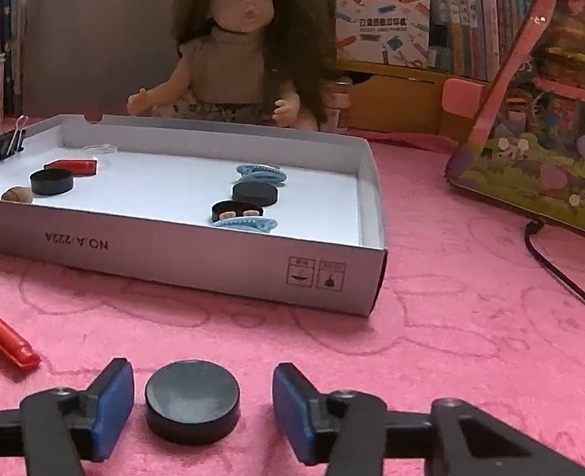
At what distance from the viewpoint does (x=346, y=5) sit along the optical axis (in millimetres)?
529

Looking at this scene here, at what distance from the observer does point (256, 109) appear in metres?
0.499

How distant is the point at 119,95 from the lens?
1.867 feet

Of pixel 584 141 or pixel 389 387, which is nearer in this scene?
pixel 389 387

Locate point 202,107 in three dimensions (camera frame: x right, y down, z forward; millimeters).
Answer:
(-97, -146, 515)

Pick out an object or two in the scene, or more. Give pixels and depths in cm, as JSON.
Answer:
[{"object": "black disc", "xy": [193, 400], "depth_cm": 15.1}, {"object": "pink triangular toy house", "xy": [553, 103], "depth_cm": 35.8}, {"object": "white cardboard tray", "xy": [150, 249], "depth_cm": 22.4}]

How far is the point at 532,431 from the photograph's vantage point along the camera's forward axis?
0.166m

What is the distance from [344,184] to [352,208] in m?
0.050

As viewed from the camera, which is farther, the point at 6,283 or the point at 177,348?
the point at 6,283

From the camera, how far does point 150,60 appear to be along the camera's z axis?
0.559 metres

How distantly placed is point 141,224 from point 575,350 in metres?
0.231

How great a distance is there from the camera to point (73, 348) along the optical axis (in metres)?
0.182

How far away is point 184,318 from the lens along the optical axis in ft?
0.693

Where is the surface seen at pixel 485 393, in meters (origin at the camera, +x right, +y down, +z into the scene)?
(0.084, 0.064, 0.185)

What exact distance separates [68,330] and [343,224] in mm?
193

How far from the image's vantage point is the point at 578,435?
163 millimetres

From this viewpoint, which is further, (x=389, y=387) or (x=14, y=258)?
(x=14, y=258)

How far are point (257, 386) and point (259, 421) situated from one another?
0.018 m
